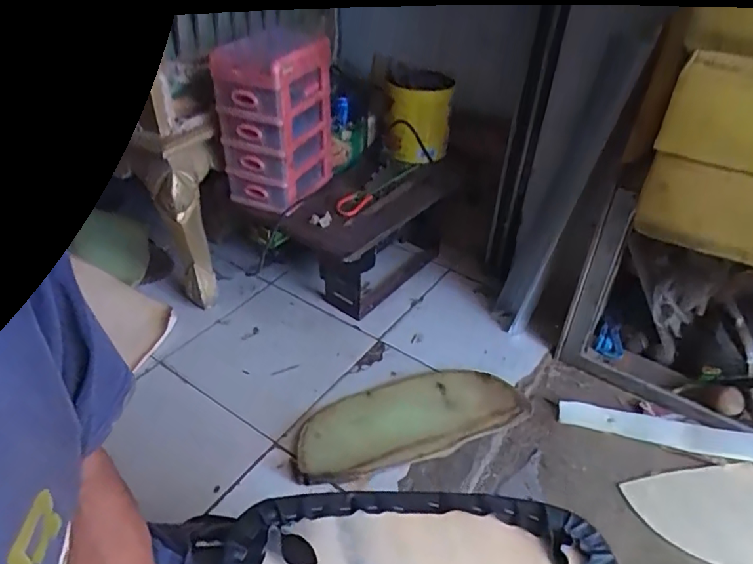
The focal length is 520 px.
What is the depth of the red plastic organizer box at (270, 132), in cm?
90.0
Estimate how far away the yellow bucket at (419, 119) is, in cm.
103.9
